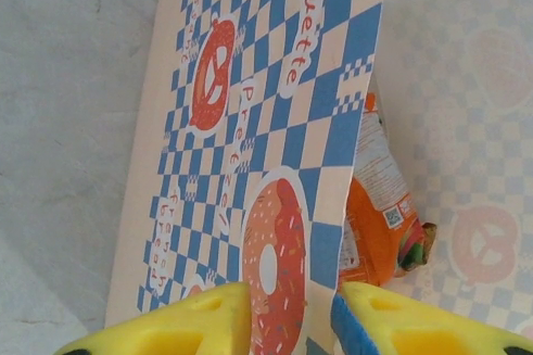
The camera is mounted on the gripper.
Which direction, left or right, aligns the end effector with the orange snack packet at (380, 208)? Right.
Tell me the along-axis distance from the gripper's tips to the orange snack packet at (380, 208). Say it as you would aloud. One hundred sixty-five millimetres.
